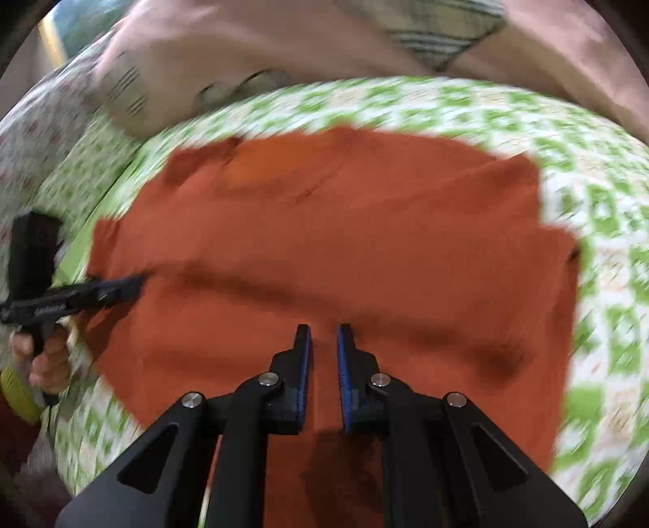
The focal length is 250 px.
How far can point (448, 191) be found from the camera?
0.138m

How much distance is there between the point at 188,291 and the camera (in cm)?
16.9

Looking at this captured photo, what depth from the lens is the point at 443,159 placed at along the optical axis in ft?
0.500

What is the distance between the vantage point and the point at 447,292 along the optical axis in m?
0.112

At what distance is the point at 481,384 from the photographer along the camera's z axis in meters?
0.093

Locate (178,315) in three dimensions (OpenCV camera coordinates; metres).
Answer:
(-0.106, 0.034, 0.160)

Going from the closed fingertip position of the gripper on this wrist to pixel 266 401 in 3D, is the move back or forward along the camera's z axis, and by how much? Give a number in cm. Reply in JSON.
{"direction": "back", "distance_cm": 5.7}

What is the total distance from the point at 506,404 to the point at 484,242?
0.087 m

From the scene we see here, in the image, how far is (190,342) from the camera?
0.478ft

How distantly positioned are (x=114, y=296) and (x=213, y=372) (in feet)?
0.476

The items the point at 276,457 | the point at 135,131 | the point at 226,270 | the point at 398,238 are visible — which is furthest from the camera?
the point at 135,131

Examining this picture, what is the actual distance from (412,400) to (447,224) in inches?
3.90

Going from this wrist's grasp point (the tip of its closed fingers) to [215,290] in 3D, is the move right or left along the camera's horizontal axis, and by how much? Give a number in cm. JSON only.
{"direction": "left", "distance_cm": 7.5}

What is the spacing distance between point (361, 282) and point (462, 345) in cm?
6.1

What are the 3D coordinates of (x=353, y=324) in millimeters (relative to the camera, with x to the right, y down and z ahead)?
(16, 28, 123)

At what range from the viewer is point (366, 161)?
17.5 centimetres

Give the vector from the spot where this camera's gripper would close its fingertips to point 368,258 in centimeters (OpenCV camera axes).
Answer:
(2.3, -4.2, 0.2)

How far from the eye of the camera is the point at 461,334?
0.103 m

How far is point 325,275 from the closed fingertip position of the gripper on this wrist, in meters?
0.033

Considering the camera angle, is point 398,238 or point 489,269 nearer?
point 489,269

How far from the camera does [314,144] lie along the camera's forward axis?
0.193m

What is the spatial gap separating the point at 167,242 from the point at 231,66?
0.259m

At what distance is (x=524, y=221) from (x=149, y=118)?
2.047 feet

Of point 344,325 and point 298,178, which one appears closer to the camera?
point 344,325

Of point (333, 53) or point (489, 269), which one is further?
point (333, 53)

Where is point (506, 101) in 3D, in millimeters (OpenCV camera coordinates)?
(169, -153, 142)

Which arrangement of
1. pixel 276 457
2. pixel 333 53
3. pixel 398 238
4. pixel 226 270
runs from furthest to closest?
pixel 333 53 → pixel 226 270 → pixel 398 238 → pixel 276 457
